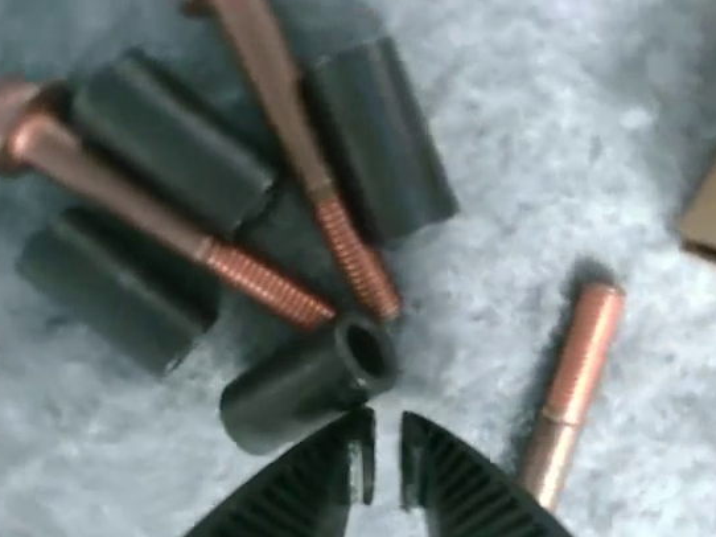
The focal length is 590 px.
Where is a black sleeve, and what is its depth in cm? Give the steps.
Position in the image: (308, 381)
Endpoints: (225, 426), (389, 337)
Span in pixels = √((389 − 225)² + (426 − 337)²) = 187 px
Physical span ≈ 3.7 cm
Distance from the camera = focal length × physical span / span in pixels = 590 × 3.7 / 187 = 11.7 cm
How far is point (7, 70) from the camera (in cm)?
11.4
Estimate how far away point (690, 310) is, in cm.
12.5
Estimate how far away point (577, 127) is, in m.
0.116
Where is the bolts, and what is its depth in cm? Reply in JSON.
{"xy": [254, 275], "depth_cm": 11.7}
